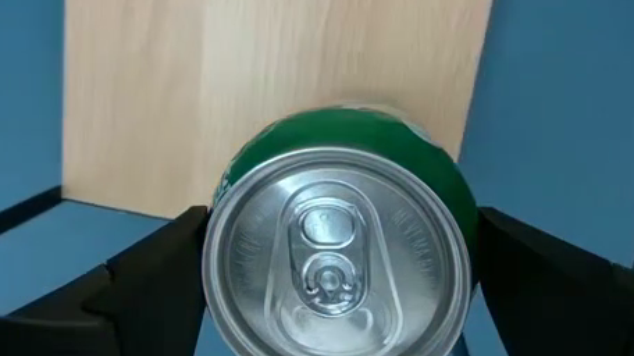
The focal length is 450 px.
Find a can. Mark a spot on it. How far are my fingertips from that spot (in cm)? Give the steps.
Where the fingertips would meet: pixel (342, 226), depth ≈ 11.0 cm
Can: pixel (342, 237), depth ≈ 8.6 cm
Forward = object depth − fingertip depth = 8.6 − 11.0 = -2.4 cm
Right of the fingertips ≈ -0.2 cm
Down from the fingertips ≈ -0.2 cm
Total distance = √(forward² + right² + down²) = √((-2.4)² + (-0.2)² + (-0.2)²) = 2.4 cm
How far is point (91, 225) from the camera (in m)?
0.290
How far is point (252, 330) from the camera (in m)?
0.092
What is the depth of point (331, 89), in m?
0.205
